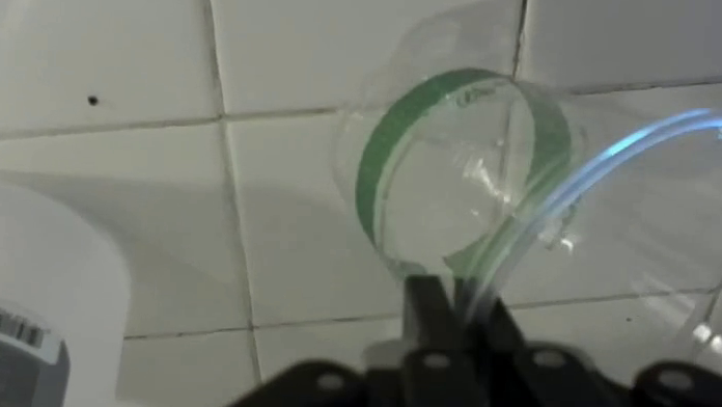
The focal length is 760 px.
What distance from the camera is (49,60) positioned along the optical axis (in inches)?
10.54

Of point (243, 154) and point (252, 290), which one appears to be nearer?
point (243, 154)

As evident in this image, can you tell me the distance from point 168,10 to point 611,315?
0.815 ft

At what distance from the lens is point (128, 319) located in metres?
0.34

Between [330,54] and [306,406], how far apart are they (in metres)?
0.19

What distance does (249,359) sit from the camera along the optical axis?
366mm

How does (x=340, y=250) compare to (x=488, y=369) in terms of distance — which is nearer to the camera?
(x=488, y=369)

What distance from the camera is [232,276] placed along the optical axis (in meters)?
0.34

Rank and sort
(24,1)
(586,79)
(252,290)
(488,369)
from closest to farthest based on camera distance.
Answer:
(488,369) < (24,1) < (586,79) < (252,290)

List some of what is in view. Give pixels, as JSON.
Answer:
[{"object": "green band", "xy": [550, 139]}]

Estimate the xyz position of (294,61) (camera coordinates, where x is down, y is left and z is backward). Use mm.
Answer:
(-51, 25, -279)

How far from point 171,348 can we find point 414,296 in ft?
0.75

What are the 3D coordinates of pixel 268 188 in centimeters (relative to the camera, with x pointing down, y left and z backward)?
(-0.6, 3.8, -31.0)

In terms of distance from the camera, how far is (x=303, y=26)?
0.27 meters

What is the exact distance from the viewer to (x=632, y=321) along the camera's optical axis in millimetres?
377

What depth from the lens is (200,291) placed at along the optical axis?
337mm

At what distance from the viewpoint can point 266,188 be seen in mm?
309

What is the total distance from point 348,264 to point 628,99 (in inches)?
5.21
